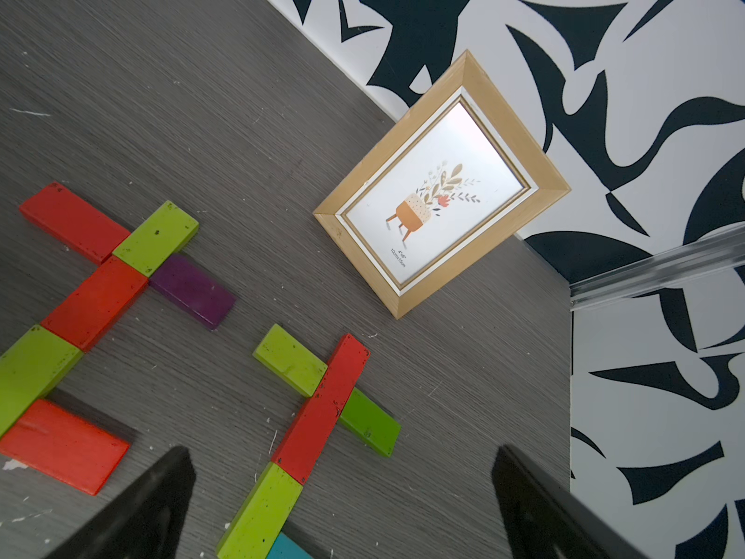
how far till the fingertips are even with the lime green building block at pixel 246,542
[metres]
0.052 m.

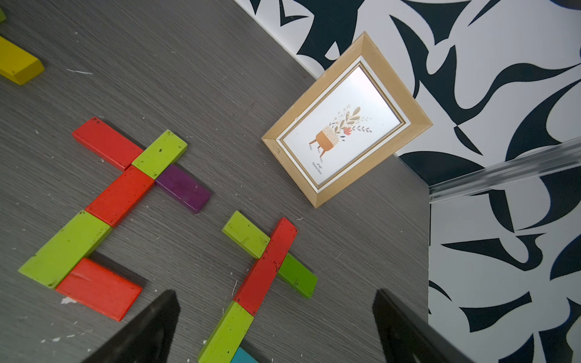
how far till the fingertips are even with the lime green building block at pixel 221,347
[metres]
0.056 m.

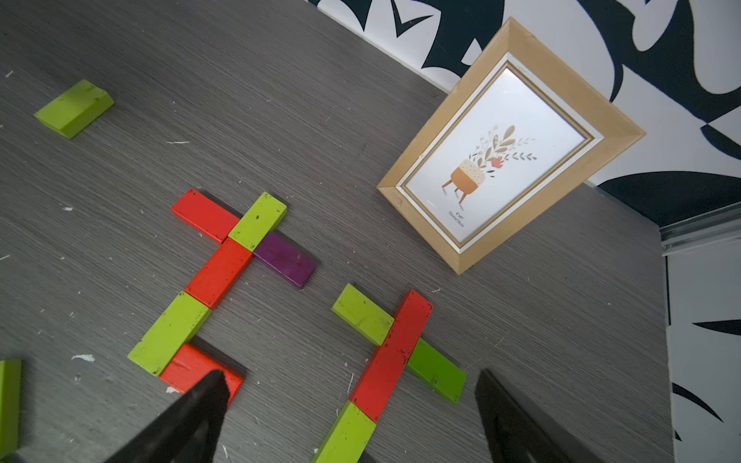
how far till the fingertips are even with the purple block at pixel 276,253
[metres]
0.164 m.

